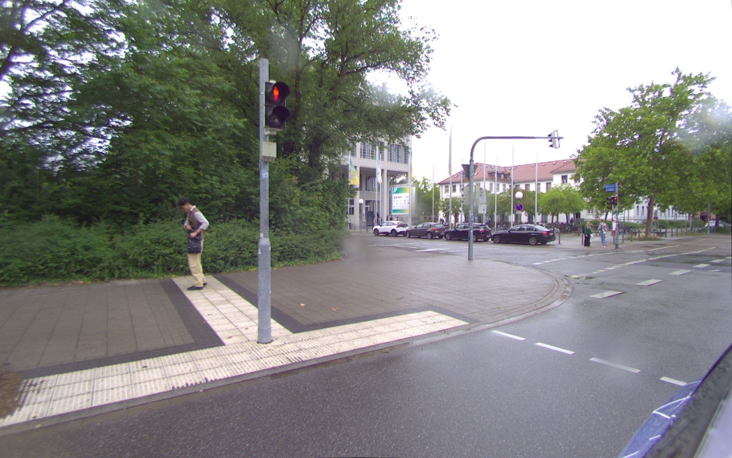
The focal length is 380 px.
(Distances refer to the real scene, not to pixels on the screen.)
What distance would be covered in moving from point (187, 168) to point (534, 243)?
23852mm

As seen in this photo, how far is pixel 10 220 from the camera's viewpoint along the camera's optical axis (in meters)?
8.58

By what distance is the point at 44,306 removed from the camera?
20.3 feet

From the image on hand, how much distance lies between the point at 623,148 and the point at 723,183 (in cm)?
1049

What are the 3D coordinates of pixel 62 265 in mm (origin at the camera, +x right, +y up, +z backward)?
(-6420, -844, -8130)

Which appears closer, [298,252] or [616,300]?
[616,300]

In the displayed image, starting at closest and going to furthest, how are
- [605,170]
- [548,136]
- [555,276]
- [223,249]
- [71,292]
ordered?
1. [71,292]
2. [223,249]
3. [555,276]
4. [548,136]
5. [605,170]

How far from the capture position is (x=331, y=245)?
550 inches

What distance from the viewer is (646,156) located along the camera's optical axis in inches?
1018

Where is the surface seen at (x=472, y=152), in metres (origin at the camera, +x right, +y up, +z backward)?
(4.83, 3.01, -16.34)

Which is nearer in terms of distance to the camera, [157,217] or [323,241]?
[157,217]

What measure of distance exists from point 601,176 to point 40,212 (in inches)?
1345

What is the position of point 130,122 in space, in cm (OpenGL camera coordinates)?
(-604, 258, -993)

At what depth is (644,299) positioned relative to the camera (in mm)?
7640

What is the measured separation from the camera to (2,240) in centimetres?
776

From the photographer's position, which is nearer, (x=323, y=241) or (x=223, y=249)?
(x=223, y=249)

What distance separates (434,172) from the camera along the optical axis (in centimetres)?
5799

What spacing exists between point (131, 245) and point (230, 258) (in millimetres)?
2280

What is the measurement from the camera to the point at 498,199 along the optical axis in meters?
53.7

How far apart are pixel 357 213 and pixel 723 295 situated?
4812 centimetres

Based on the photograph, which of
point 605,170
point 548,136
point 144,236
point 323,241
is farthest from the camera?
point 605,170

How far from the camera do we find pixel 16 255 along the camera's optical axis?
7761mm

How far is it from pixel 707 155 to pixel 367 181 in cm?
5098
